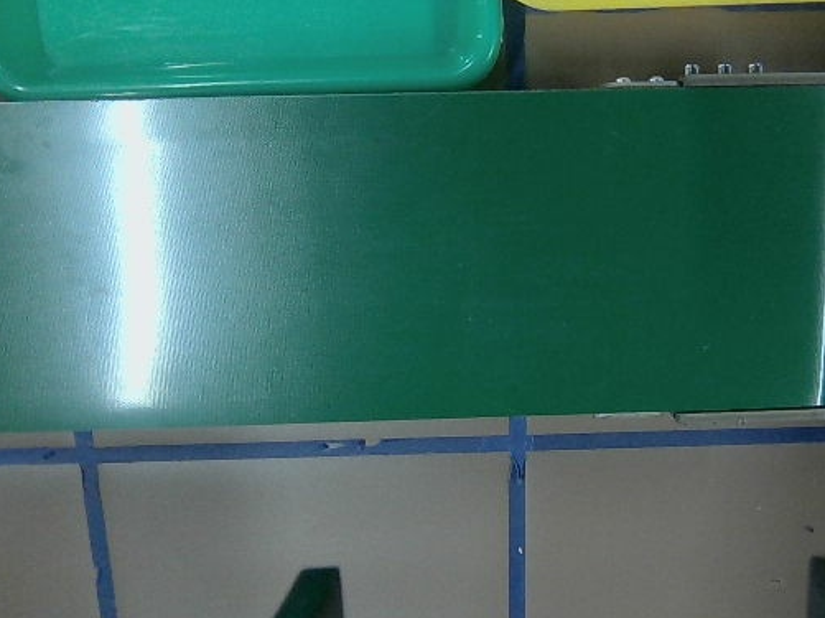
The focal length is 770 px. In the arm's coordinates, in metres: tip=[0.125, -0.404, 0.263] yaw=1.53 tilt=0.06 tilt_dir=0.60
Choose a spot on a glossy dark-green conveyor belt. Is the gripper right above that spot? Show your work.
Glossy dark-green conveyor belt: at (343, 257)
Spot straight below the gripper: (526, 361)
Error right in the picture ≈ -0.082 m
Error up in the picture ≈ 0.051 m
Picture right, in the arm's axes = (cos(yaw), sin(yaw)) = (cos(1.53), sin(1.53)) = (0.041, 0.999)
Picture up, in the arm's axes = (-sin(yaw), cos(yaw)) = (-0.999, 0.041)
Move = error right × picture right + error up × picture up = -0.082 × (0.041, 0.999) + 0.051 × (-0.999, 0.041) = (-0.054, -0.080) m
Target = tip + move = (0.125, -0.404) + (-0.054, -0.080) = (0.071, -0.484) m
Distance to move = √((-0.054)² + (-0.080)²) = 0.097 m
Lined up (within 0.02 m)? 0.097 ≥ 0.02, so no
